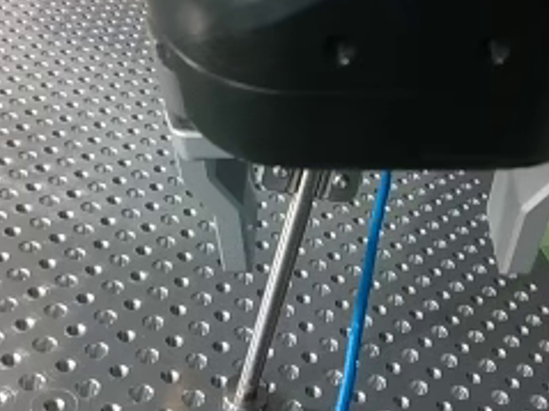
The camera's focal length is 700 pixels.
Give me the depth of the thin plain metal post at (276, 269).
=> 0.24 m.
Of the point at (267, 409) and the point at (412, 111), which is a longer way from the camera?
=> The point at (267, 409).
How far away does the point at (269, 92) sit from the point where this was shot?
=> 0.09 m.
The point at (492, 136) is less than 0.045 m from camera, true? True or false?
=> False.
